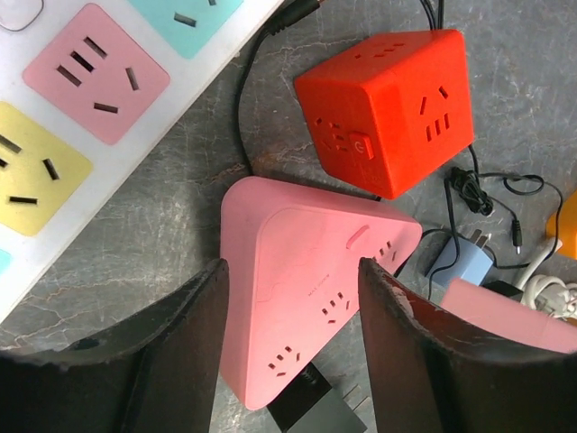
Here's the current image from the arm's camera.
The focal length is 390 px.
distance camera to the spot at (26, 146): 5.0 in
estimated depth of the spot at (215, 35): 5.7 in
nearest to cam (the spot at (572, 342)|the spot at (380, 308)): the spot at (380, 308)
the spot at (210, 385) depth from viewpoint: 4.5 in
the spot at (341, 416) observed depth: 10.5 in
